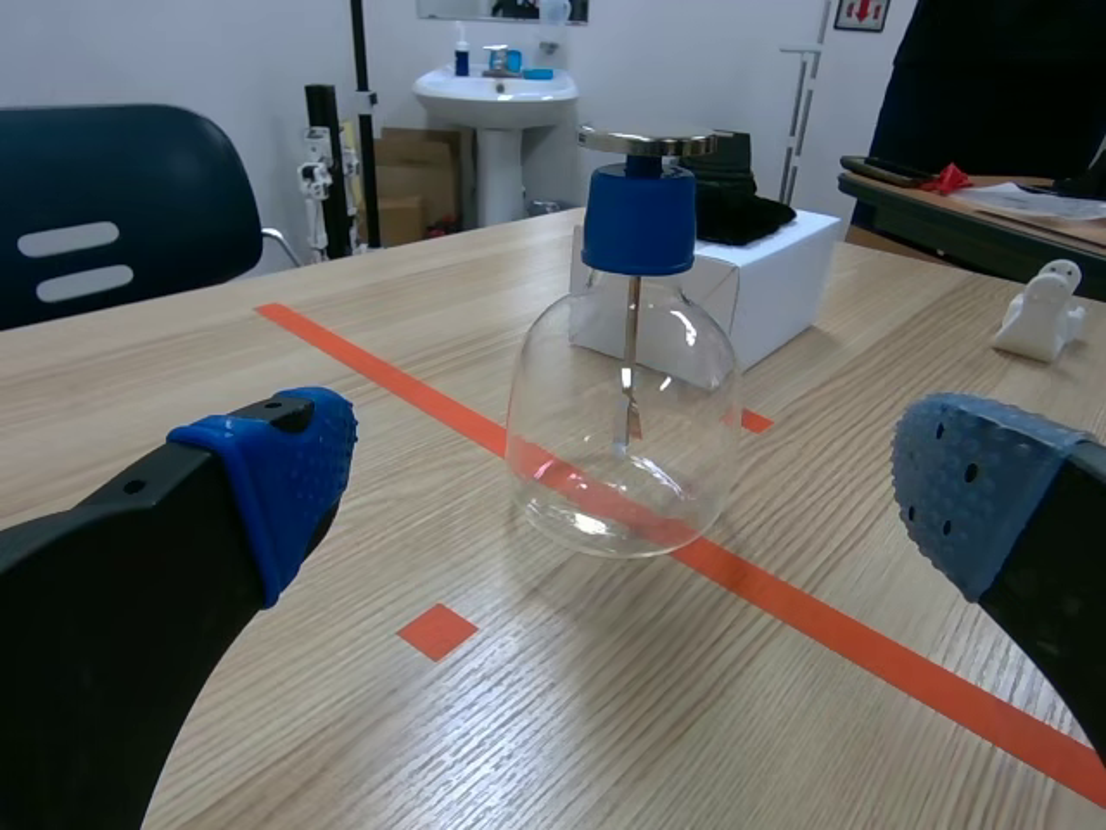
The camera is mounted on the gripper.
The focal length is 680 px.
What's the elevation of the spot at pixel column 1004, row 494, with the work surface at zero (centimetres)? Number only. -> 13.1
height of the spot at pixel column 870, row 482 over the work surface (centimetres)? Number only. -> 0.0
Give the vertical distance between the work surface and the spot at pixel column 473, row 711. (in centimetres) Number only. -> 0.0
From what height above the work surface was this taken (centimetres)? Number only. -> 17.8
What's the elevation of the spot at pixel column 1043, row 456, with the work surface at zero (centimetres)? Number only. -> 13.8
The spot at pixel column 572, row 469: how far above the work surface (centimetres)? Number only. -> 4.5
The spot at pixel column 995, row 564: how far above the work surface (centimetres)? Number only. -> 12.2
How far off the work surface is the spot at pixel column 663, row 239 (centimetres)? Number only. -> 12.1
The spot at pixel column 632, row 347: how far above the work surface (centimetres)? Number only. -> 8.7
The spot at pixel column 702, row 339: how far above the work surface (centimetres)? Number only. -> 8.7
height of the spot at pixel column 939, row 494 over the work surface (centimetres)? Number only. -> 12.4
